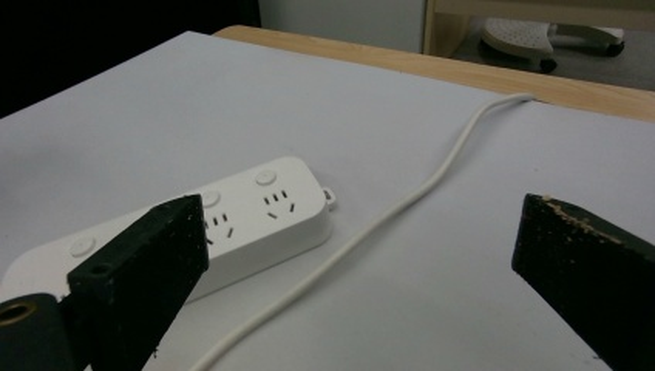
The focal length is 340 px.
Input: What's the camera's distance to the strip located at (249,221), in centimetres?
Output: Close to 21.4 cm.
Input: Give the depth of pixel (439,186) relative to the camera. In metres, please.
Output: That's 0.261 m.
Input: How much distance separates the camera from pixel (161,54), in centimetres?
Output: Around 53.3 cm.
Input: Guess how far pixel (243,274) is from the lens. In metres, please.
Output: It's about 0.215 m away.
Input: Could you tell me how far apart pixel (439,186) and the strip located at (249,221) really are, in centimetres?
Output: Estimated: 14.7 cm.
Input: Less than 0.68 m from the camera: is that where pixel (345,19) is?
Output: No.
